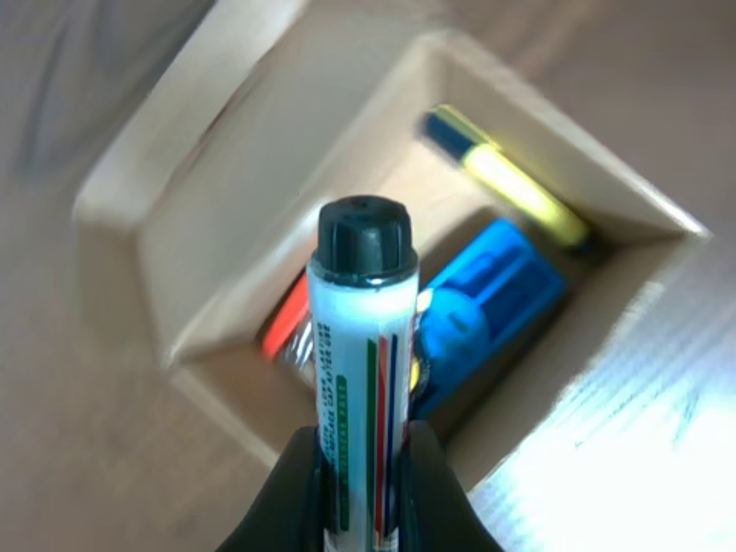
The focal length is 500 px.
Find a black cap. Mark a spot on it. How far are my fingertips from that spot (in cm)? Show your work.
Where the fingertips would meet: at (346, 453), depth ≈ 9.5 cm
Black cap: at (367, 253), depth ≈ 6.2 cm
Ahead = object depth − fingertip depth = 6.2 − 9.5 = -3.3 cm
Right of the fingertips ≈ 0.3 cm
Down from the fingertips ≈ -3.7 cm
Straight-line distance = √(ahead² + right² + down²) = √((-3.3)² + 0.3² + (-3.7)²) = 5.0 cm
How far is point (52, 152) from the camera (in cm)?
34.8
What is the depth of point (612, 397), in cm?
29.1
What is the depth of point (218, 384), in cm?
23.6
